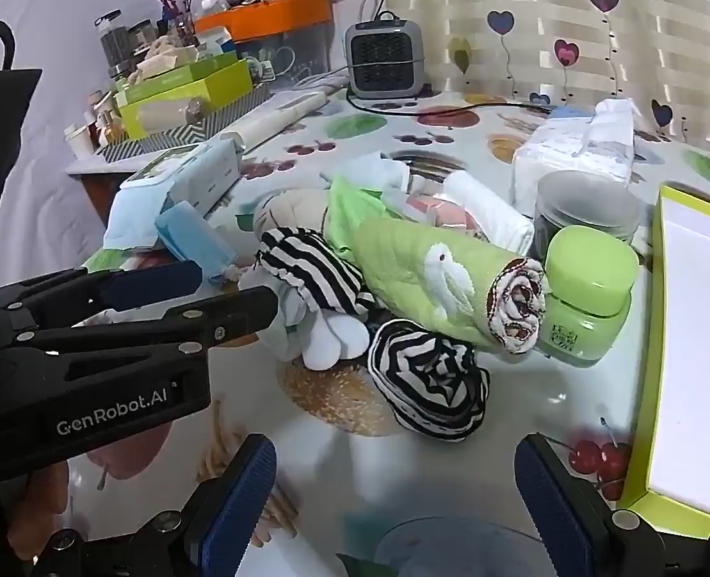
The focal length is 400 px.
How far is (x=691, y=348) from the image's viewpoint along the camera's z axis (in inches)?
6.99

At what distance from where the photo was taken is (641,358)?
18.4 cm

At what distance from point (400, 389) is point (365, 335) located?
0.041 meters

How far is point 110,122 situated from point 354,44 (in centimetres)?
60.5

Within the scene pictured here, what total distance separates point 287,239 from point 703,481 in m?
0.256

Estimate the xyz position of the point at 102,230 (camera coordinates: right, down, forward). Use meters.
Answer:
(-0.801, -0.208, 1.058)

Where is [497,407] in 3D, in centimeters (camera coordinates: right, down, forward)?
(7.2, 6.0, 18.4)

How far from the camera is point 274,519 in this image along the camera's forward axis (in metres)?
0.159

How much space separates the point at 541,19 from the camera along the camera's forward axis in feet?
1.652

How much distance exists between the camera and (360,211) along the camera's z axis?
25.5 centimetres

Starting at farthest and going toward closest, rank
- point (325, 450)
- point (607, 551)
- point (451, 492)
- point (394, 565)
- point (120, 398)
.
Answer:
point (325, 450)
point (451, 492)
point (394, 565)
point (120, 398)
point (607, 551)

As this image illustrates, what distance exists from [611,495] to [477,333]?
104mm

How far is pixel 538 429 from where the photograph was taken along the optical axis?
0.559ft

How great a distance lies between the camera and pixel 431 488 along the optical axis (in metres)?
0.159

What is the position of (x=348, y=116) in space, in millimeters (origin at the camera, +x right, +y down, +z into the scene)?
(-14, -257, 548)

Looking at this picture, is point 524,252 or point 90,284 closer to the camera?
point 90,284

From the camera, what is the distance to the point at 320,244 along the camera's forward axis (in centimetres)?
21.2

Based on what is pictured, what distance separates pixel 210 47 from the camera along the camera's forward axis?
708 mm

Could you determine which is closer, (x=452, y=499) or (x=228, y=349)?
(x=452, y=499)

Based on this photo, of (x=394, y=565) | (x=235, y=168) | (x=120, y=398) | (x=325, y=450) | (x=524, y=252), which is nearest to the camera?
(x=120, y=398)

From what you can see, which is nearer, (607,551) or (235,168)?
(607,551)

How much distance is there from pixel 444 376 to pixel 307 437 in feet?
0.250

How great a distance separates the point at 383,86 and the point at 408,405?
1.809 ft
